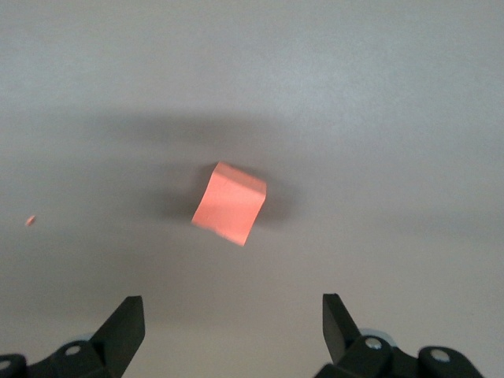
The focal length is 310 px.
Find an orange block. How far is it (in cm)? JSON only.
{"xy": [235, 194], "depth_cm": 31.7}
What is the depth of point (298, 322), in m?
0.42
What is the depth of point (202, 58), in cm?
33.5
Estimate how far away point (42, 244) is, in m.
0.40
